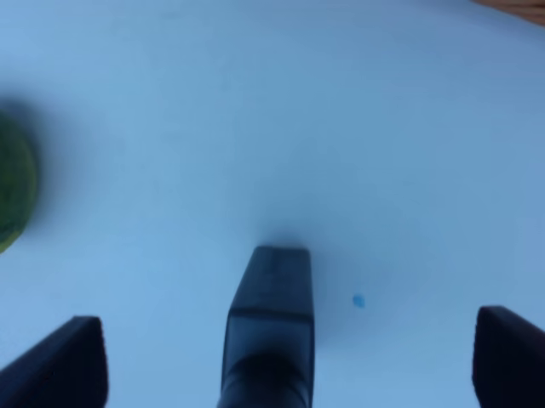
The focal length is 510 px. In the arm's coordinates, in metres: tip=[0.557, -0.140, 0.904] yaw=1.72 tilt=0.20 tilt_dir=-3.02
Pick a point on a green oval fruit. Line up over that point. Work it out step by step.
Green oval fruit: pixel (18, 165)
Where the gripper would land: (277, 203)
Error right in the image ≈ -0.133 m
Error up in the image ≈ 0.026 m
Image right, in the arm's axes = (cos(yaw), sin(yaw)) = (cos(1.72), sin(1.72)) = (-0.149, 0.989)
Image up, in the arm's axes = (-sin(yaw), cos(yaw)) = (-0.989, -0.149)
Move = error right * image right + error up * image up = -0.133 * (-0.149, 0.989) + 0.026 * (-0.989, -0.149) = (-0.006, -0.135) m
Goal = tip + move = (0.557, -0.140) + (-0.006, -0.135) = (0.551, -0.275) m
Length of the move = sqrt((-0.006)^2 + (-0.135)^2) = 0.135 m
Lined up to begin with (within 0.02 m)? 0.135 >= 0.02, so no
